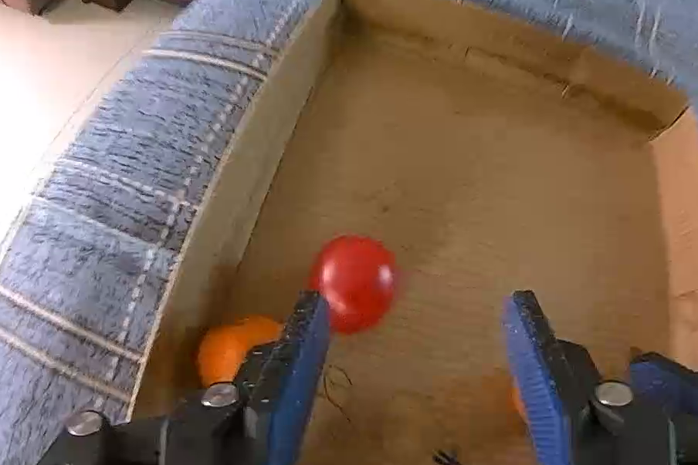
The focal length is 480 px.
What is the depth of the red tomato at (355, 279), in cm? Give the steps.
Actual span: about 3.1 cm
Opposite edges: (334, 238), (379, 322)
Span in pixels = sqrt((379 - 334)^2 + (322 - 238)^2) = 95 px
Distance = focal length * actual span / span in pixels = 480 * 3.1 / 95 = 15.7 cm
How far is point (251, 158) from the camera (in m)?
0.161
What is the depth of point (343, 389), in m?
0.146
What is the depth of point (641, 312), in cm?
19.4
